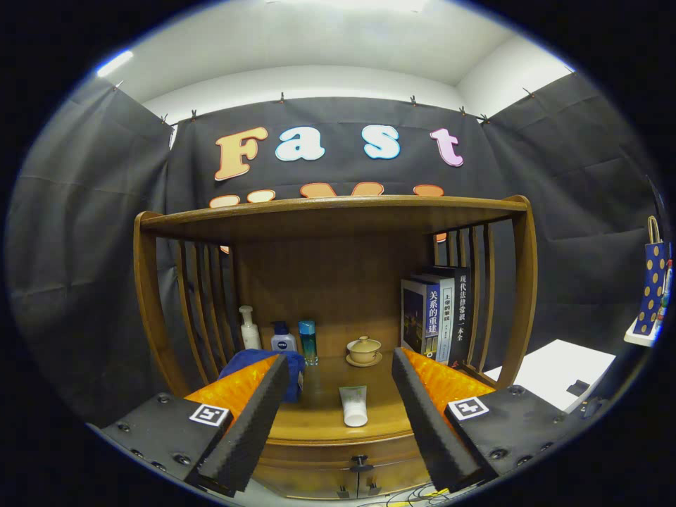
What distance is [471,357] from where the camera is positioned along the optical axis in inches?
15.60

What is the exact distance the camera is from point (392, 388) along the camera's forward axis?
384 millimetres

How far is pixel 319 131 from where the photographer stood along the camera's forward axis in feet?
3.133

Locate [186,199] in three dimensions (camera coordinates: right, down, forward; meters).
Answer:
(-0.718, -0.304, 0.906)

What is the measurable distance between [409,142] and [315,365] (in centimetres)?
114.2

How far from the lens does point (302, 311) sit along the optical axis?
0.587 m

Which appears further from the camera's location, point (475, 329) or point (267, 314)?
point (267, 314)

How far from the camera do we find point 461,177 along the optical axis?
100.1 centimetres

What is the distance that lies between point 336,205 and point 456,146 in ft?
3.924

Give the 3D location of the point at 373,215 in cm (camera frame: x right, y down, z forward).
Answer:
(4.4, -5.5, 28.1)

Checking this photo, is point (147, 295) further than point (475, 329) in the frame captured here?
No

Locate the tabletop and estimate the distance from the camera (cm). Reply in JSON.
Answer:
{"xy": [317, 422], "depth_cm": 28.1}

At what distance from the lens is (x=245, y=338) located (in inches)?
20.44

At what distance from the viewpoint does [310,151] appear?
94.6 cm

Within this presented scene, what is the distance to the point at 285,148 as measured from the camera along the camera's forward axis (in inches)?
37.03

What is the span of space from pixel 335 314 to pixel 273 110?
115.0cm

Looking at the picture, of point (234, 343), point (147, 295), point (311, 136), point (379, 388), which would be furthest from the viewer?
point (311, 136)

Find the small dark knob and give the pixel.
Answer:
[361,463]

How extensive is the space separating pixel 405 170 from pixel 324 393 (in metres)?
1.025
